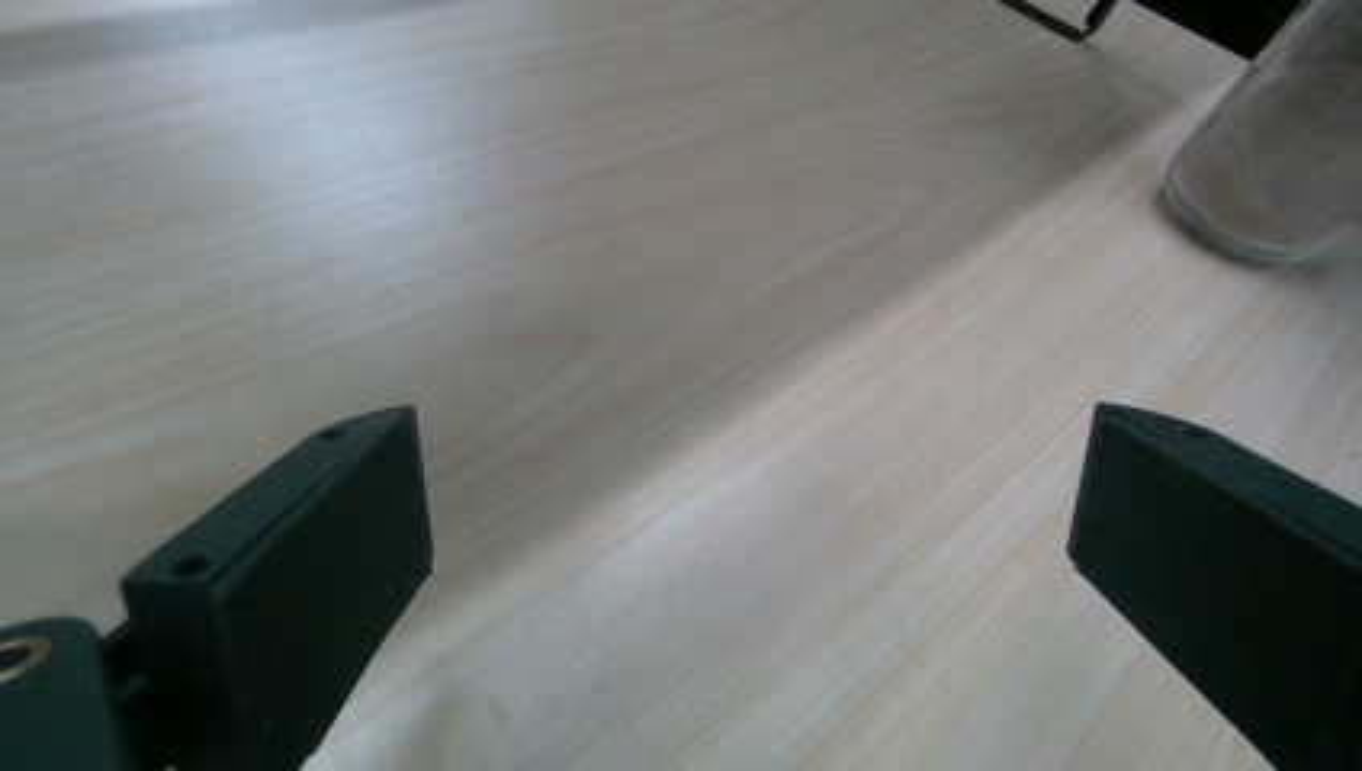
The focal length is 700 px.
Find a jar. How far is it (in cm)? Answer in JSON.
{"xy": [1276, 146], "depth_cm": 20.5}
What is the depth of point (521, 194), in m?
0.190
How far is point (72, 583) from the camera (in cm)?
11.5
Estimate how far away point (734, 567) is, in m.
0.138
